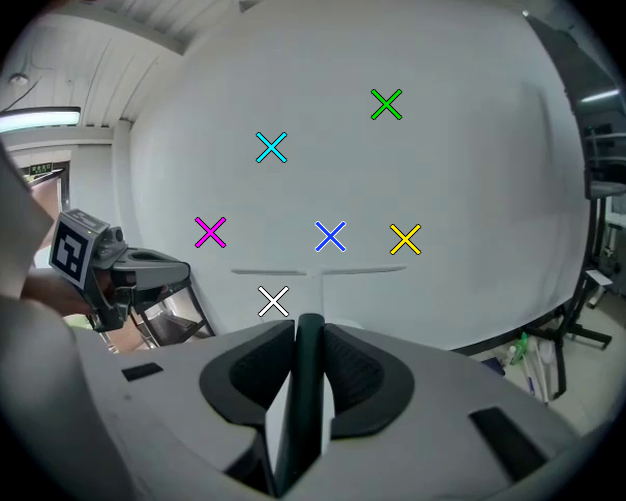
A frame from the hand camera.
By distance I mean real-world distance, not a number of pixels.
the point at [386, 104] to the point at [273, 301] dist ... 106.0 centimeters.
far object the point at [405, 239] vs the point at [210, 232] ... The point at [210, 232].
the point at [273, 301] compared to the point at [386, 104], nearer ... The point at [386, 104].
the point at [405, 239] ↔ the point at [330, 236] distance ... 29.7 centimeters.
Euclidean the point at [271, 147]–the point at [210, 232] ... 60.0 centimeters.
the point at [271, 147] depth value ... 59.8 centimeters.
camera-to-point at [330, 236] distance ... 63.7 centimeters.
